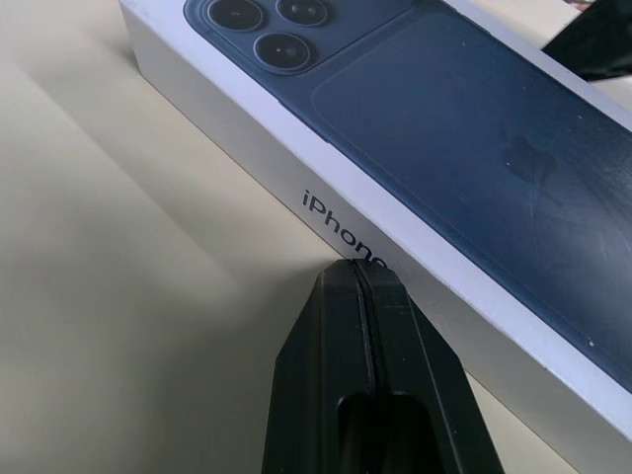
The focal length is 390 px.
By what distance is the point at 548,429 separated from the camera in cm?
8.9

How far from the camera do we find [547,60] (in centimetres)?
12.0

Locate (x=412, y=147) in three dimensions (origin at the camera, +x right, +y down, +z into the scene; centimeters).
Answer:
(2.3, -2.2, 9.4)

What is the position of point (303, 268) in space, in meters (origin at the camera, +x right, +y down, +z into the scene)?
(-0.003, 0.008, 0.106)

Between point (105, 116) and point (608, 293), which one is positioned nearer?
point (608, 293)

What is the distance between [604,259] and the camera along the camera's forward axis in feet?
0.292

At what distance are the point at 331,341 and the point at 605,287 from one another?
6.6 cm

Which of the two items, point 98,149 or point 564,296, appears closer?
point 564,296

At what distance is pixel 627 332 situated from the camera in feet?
0.263

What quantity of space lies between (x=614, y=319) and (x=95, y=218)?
12.4 centimetres

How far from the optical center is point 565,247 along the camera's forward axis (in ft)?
0.292

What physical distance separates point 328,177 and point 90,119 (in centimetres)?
7.7

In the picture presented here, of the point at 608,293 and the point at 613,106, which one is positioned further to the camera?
the point at 613,106

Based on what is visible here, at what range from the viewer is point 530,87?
11.3cm

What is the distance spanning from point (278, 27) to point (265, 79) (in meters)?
0.020

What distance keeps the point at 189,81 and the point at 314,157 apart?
0.042m

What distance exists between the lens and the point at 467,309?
80 millimetres

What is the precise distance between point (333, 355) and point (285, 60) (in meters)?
0.076

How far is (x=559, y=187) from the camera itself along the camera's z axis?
0.097 meters

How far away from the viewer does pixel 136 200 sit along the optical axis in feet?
0.342

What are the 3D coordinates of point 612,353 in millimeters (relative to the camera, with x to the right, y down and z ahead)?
(60, 23, 78)
